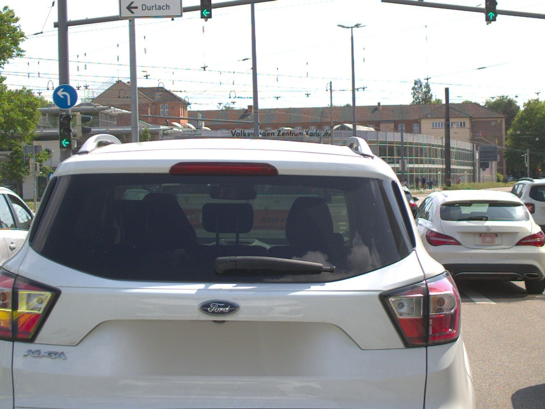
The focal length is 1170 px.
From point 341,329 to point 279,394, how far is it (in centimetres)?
28

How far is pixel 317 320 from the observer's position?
3572 mm

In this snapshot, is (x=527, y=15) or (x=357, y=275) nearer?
(x=357, y=275)

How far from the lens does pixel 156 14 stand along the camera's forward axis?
27704 mm

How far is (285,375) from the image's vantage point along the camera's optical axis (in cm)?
365

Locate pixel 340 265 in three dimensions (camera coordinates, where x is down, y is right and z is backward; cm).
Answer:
(19, 21, -367)

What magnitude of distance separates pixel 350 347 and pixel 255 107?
227ft

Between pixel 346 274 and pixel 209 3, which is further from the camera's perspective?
pixel 209 3

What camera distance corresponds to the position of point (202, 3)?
91.3 feet

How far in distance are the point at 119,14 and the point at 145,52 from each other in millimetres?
7472

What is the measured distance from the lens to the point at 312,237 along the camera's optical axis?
3694 millimetres

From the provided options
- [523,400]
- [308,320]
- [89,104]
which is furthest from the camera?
[89,104]

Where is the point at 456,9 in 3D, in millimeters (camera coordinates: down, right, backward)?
(-4701, 4459, -28357)

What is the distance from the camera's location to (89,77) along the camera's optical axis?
27716mm

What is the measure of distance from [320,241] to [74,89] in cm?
2466

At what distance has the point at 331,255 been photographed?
12.0ft

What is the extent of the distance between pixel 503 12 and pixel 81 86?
33.6 feet

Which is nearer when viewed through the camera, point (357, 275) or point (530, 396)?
point (357, 275)

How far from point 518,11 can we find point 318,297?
85.0 ft

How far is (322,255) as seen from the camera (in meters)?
3.64

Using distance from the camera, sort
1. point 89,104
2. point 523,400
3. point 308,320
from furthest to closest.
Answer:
1. point 89,104
2. point 523,400
3. point 308,320

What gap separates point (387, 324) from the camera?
3.62 m

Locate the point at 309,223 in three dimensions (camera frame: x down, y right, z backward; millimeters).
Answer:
(57, 116, -3623)
